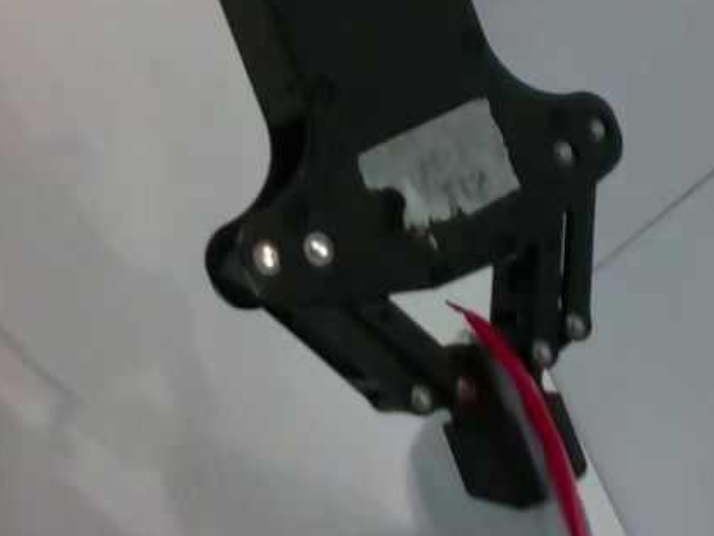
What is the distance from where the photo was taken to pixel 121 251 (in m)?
0.298

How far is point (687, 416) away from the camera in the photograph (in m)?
0.521

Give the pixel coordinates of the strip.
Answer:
(558, 488)

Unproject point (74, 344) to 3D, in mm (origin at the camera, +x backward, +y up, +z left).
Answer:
(-256, -19, 69)

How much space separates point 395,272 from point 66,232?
0.146 metres

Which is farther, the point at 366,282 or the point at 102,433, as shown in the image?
the point at 102,433

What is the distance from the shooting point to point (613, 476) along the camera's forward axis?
0.540m

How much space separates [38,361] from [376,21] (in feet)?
0.403

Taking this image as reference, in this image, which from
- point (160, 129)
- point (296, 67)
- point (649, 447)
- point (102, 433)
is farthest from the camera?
point (649, 447)

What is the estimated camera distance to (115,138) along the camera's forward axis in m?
0.341

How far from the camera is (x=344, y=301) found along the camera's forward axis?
16.2 centimetres

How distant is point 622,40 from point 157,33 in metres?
0.337

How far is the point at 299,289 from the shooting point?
159mm

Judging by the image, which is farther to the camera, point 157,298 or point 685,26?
point 685,26

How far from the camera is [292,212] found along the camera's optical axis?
160 mm

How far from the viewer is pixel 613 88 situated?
2.098ft

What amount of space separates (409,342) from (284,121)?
0.042m

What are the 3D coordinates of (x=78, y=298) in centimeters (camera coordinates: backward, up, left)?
(-26.9, -0.8, 7.2)
